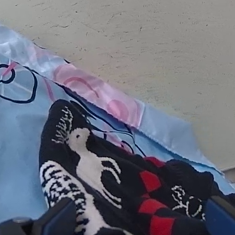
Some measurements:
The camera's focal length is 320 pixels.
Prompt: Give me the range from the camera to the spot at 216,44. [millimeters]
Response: Around 395 millimeters

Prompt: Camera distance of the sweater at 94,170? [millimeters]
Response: Around 235 millimeters

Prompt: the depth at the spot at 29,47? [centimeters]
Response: Around 35.2 centimeters

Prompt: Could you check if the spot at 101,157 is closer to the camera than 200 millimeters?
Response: No

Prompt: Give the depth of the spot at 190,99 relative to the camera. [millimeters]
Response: Around 434 millimeters

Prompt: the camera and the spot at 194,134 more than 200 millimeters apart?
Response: Yes

